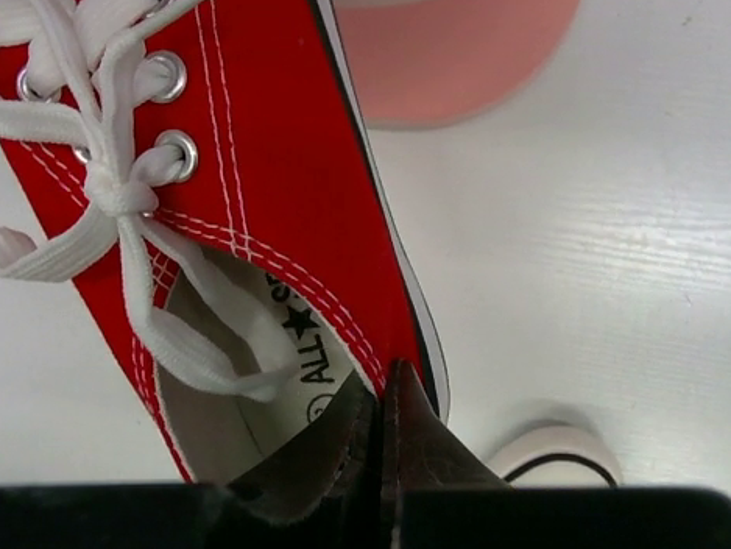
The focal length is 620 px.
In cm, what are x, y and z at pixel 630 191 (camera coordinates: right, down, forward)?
(15.0, -4.7, 34.1)

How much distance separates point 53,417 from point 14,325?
6.5cm

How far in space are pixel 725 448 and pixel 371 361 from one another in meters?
0.301

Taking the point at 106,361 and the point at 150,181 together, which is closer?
the point at 150,181

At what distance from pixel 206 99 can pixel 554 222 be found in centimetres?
26.1

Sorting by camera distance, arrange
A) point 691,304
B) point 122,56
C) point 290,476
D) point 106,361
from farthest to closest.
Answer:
point 106,361, point 691,304, point 122,56, point 290,476

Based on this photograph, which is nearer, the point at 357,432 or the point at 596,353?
the point at 357,432

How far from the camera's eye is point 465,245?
14.09 inches

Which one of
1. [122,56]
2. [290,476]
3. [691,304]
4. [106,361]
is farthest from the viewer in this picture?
[106,361]

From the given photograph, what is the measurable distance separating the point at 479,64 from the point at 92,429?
1.069 feet

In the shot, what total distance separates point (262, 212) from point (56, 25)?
0.169 ft

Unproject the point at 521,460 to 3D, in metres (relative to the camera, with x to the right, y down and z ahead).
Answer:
(0.085, 0.102, 0.328)

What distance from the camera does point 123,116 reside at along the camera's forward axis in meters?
0.123

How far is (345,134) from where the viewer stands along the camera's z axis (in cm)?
14.0

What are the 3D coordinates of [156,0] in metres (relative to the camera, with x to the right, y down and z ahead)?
(-0.041, -0.054, 0.125)

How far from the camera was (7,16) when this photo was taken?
0.127 metres

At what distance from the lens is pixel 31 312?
1.340ft

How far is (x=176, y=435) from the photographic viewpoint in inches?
5.38

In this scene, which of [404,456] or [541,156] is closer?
[404,456]

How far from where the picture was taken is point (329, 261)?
131 mm

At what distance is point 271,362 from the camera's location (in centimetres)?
14.6

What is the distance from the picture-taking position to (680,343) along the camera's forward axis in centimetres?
33.7

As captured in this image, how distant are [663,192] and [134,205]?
30.5 cm
